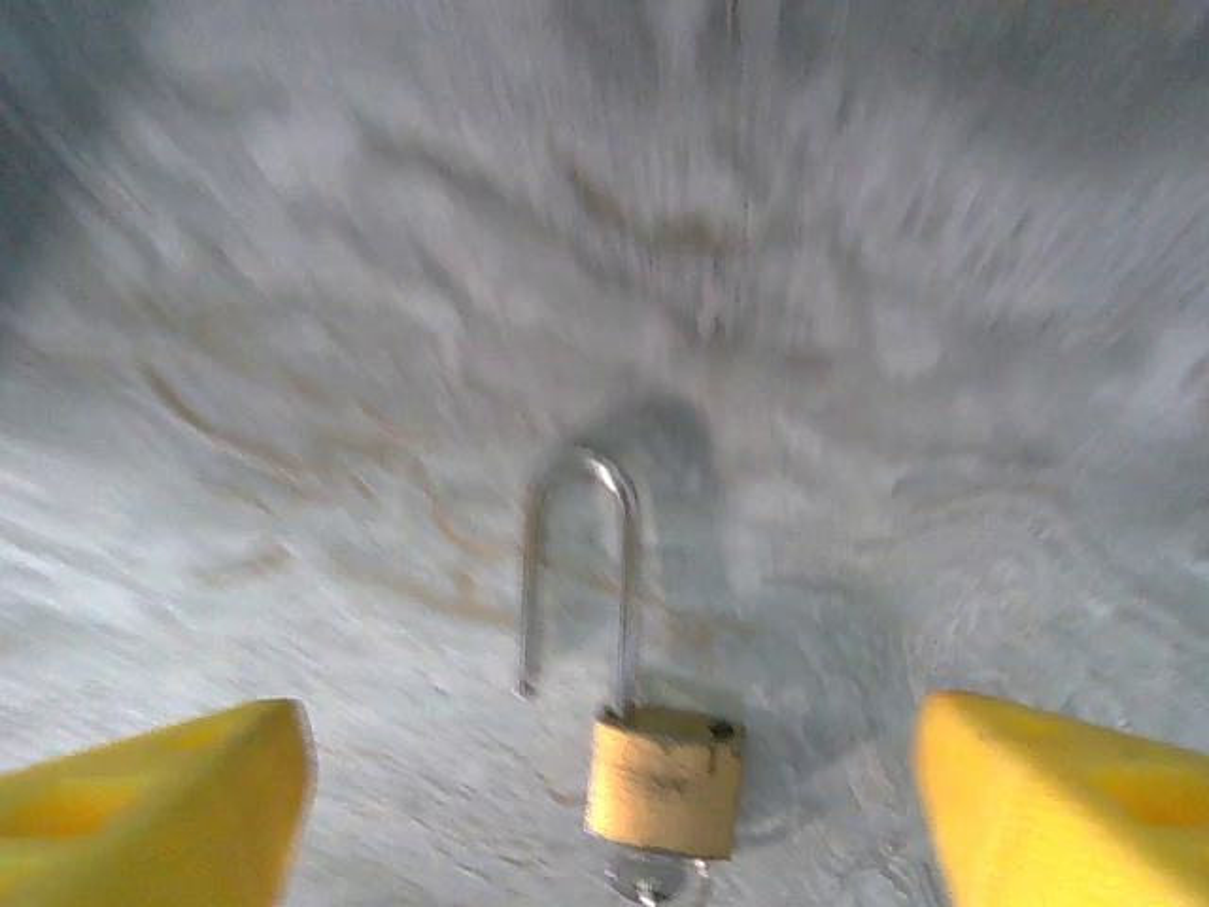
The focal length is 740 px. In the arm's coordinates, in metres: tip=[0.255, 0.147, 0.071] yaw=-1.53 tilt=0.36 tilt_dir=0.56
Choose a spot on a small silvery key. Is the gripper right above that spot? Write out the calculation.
Small silvery key: at (654, 881)
Going straight down, the gripper lands at: (666, 586)
Offset right in the image ≈ -0.004 m
Offset up in the image ≈ -0.070 m
Image right, in the arm's axes = (cos(yaw), sin(yaw)) = (cos(-1.53), sin(-1.53)) = (0.041, -0.999)
Image up, in the arm's axes = (-sin(yaw), cos(yaw)) = (0.999, 0.041)
Move = offset right × image right + offset up × image up = -0.004 × (0.041, -0.999) + (-0.070) × (0.999, 0.041) = (-0.070, 0.001) m
Goal = tip + move = (0.255, 0.147) + (-0.070, 0.001) = (0.185, 0.148) m
Length of the move = √((-0.070)² + 0.001²) = 0.070 m
Lined up (within 0.02 m)? 0.070 ≥ 0.02, so no
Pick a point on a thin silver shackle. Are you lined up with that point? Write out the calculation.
Thin silver shackle: at (628, 605)
Going straight down, the gripper lands at: (666, 586)
Offset right in the image ≈ -0.008 m
Offset up in the image ≈ -0.005 m
Image right, in the arm's axes = (cos(yaw), sin(yaw)) = (cos(-1.53), sin(-1.53)) = (0.041, -0.999)
Image up, in the arm's axes = (-sin(yaw), cos(yaw)) = (0.999, 0.041)
Move = offset right × image right + offset up × image up = -0.008 × (0.041, -0.999) + (-0.005) × (0.999, 0.041) = (-0.005, 0.008) m
Goal = tip + move = (0.255, 0.147) + (-0.005, 0.008) = (0.250, 0.155) m
Length of the move = √((-0.005)² + 0.008²) = 0.009 m
Lined up (within 0.02 m)? 0.009 < 0.02, so yes
